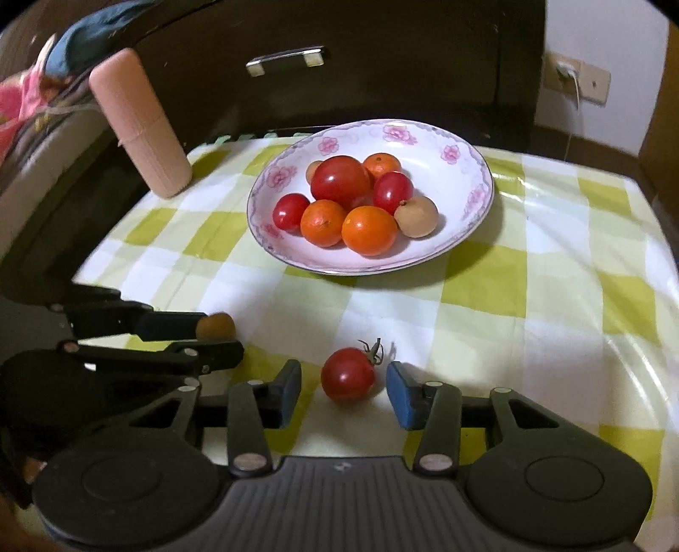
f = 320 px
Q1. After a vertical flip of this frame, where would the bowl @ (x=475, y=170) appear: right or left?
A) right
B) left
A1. A

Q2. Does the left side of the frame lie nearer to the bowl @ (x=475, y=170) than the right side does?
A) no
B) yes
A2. A

